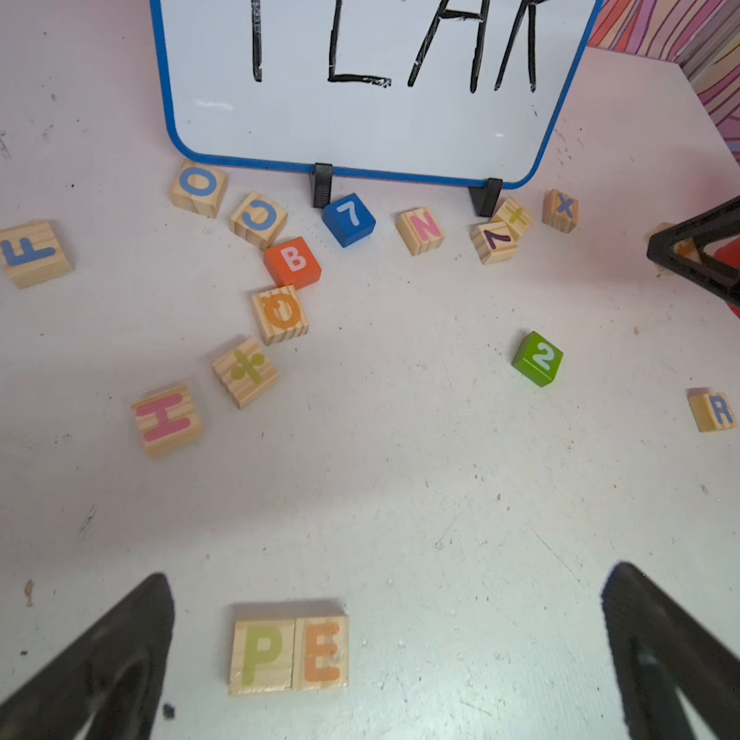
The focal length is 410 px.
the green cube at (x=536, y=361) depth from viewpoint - 318 millimetres
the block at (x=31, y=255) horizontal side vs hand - left
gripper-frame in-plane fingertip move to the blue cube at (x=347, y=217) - 17 millimetres left, then 39 millimetres up
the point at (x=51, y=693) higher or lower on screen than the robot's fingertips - lower
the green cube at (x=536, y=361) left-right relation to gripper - right
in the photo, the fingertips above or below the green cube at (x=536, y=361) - below
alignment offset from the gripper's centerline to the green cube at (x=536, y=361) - 127 millimetres right, then 54 millimetres down
